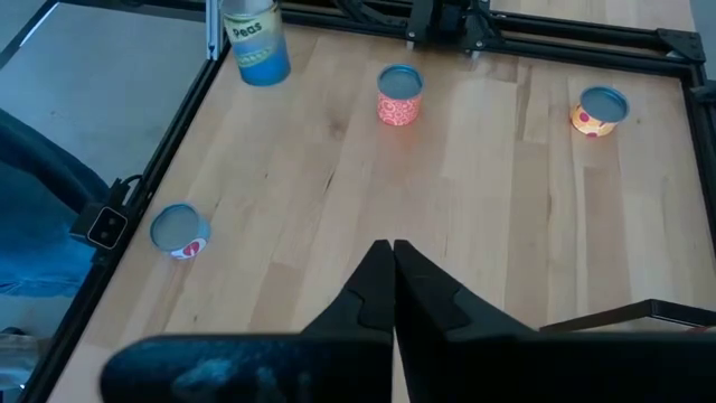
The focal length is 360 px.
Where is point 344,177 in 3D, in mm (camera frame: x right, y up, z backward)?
(-17, 30, -497)

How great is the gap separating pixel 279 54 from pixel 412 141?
243 mm

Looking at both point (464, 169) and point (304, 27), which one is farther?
point (304, 27)

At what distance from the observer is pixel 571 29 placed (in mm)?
581

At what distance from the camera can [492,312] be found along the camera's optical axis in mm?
65

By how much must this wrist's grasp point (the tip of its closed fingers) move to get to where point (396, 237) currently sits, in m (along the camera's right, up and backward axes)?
(0.040, -0.030, -0.348)

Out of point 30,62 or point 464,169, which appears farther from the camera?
point 30,62

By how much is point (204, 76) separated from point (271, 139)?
0.174 metres

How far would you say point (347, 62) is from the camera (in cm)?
59.1

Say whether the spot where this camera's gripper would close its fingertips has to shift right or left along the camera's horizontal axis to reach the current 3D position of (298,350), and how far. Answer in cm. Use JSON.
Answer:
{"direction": "left", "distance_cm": 1.6}

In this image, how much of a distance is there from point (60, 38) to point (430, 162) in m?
2.246

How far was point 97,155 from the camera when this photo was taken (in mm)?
1526

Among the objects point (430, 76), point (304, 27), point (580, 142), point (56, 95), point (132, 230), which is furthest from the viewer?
point (56, 95)

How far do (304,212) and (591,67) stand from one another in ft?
1.648

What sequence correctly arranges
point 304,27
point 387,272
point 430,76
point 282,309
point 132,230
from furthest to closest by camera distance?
1. point 304,27
2. point 430,76
3. point 132,230
4. point 282,309
5. point 387,272

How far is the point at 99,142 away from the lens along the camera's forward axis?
1556mm

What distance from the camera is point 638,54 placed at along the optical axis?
0.560m

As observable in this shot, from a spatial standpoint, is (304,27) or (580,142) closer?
(580,142)

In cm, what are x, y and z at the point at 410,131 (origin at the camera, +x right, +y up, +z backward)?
(7.8, 9.8, -52.7)

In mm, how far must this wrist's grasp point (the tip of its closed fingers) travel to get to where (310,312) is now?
337

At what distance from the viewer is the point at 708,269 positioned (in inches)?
16.79

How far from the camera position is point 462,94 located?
55.4 centimetres

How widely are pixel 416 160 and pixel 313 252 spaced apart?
0.621ft

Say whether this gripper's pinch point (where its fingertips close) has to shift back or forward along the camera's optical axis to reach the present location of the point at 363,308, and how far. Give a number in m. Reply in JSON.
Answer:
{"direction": "back", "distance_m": 0.043}

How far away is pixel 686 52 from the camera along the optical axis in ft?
1.787

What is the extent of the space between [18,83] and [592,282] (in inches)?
94.05

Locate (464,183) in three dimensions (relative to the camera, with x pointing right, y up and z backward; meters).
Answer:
(0.146, 0.022, -0.488)
